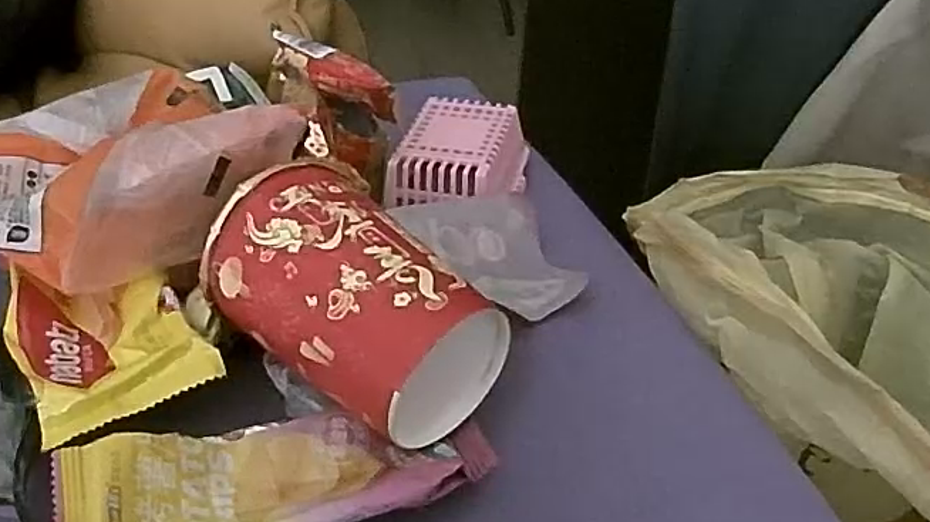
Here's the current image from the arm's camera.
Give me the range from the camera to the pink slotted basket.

Around 15.8 inches.

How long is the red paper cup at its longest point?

Around 4.0 inches.

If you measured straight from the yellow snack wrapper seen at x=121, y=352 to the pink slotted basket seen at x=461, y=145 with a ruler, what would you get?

Around 7.6 inches.

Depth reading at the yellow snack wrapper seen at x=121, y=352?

Around 11.5 inches.

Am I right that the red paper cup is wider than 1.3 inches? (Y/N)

Y.

